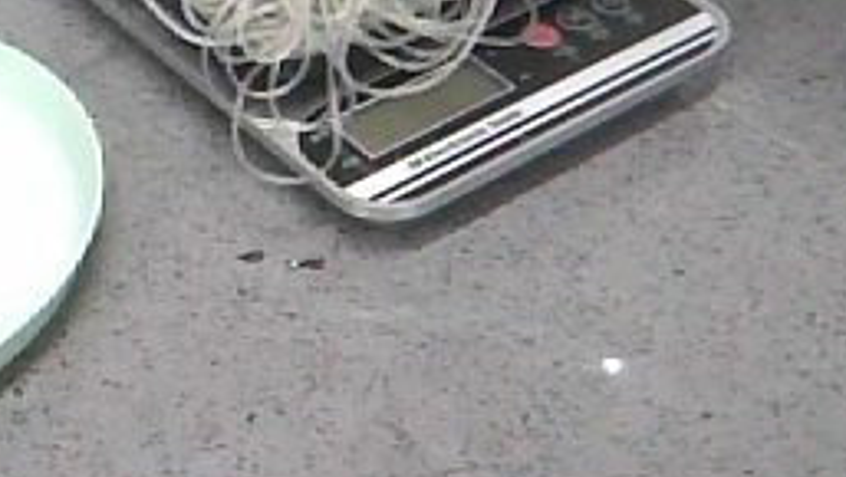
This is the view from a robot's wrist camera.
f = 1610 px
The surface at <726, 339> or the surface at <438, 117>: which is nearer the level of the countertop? The surface at <726, 339> is lower.
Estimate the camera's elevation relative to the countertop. The camera is at 30.5 centimetres.
